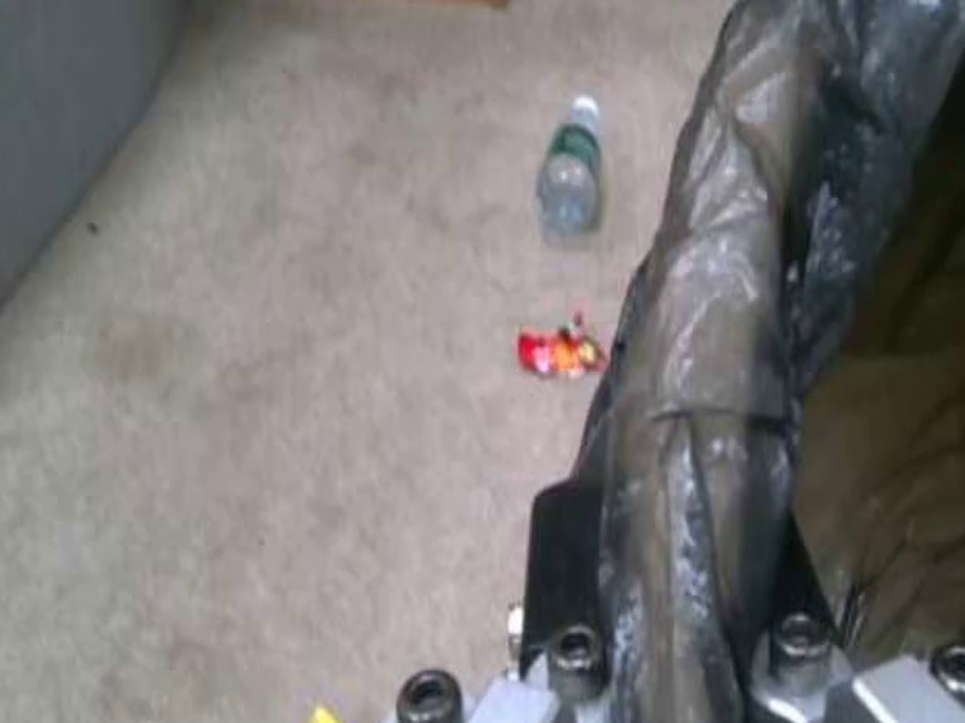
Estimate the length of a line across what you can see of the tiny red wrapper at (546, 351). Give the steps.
True size ≈ 7.7 cm
Opposite edges: (518, 358), (596, 340)
Apparent size = √((596 − 518)² + (358 − 340)²) = 80 px
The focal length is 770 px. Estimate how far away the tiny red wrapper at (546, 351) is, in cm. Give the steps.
Depth = focal length × true size / apparent size = 770 × 7.7 / 80 = 74.1 cm
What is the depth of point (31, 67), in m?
0.717
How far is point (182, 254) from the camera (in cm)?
77.3
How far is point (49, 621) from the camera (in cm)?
53.5
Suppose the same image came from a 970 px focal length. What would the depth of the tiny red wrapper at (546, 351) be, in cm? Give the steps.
Depth = focal length × true size / apparent size = 970 × 7.7 / 80 = 93.4 cm
